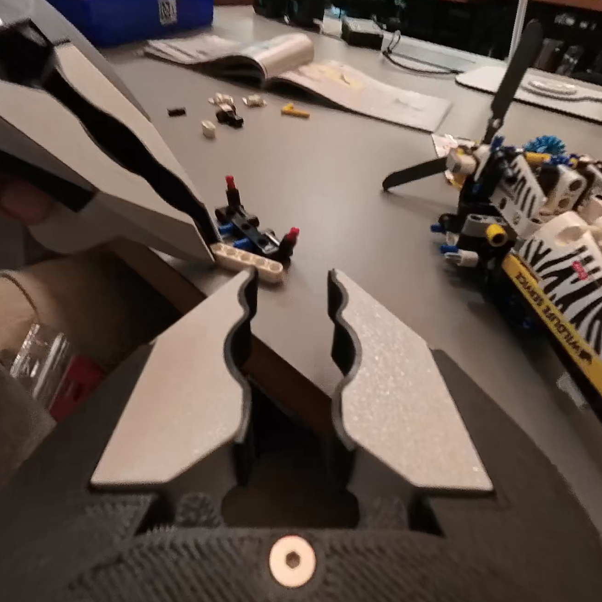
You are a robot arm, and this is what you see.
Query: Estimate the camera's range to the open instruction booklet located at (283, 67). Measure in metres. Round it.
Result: 0.43 m
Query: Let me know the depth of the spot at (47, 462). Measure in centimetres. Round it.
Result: 6 cm
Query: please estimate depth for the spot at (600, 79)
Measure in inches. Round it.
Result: 68 in
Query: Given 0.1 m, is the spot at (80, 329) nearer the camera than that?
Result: no
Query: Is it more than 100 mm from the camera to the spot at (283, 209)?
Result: yes
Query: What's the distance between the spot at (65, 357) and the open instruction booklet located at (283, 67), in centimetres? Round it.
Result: 38 cm
